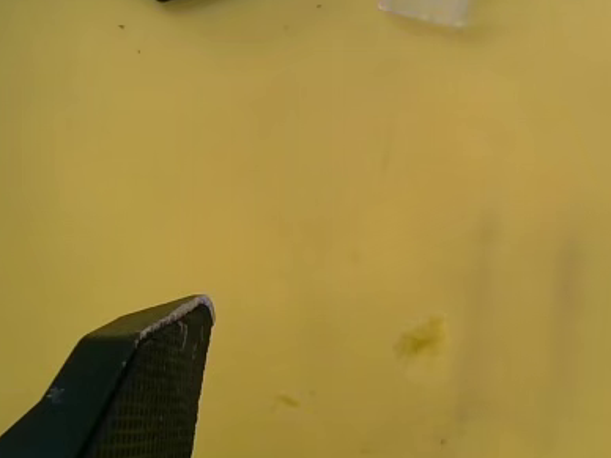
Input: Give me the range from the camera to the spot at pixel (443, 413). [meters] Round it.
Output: About 0.18m.
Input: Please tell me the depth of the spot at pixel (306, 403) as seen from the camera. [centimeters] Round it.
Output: About 18cm.
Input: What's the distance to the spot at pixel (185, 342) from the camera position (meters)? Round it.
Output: About 0.09m.
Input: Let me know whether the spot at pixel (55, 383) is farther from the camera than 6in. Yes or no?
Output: No.
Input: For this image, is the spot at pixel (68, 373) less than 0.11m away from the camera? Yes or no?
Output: Yes.
